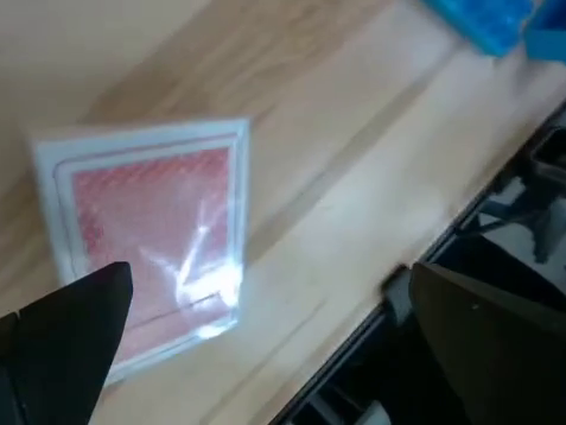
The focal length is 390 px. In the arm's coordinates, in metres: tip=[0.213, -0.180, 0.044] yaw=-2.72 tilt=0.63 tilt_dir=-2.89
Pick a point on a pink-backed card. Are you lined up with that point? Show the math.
Pink-backed card: at (148, 240)
Going straight down, the gripper lands at: (197, 224)
Offset right in the picture ≈ -0.019 m
Offset up in the picture ≈ 0.000 m
Picture right, in the arm's axes = (cos(yaw), sin(yaw)) = (cos(-2.72), sin(-2.72)) = (-0.912, -0.409)
Picture up, in the arm's axes = (-sin(yaw), cos(yaw)) = (0.409, -0.912)
Move = offset right × picture right + offset up × picture up = -0.019 × (-0.912, -0.409) + 0.000 × (0.409, -0.912) = (0.017, 0.008) m
Target = tip + move = (0.213, -0.180) + (0.017, 0.008) = (0.230, -0.172) m
Length of the move = √(0.017² + 0.008²) = 0.019 m
Lined up (within 0.02 m)? 0.019 < 0.02, so yes
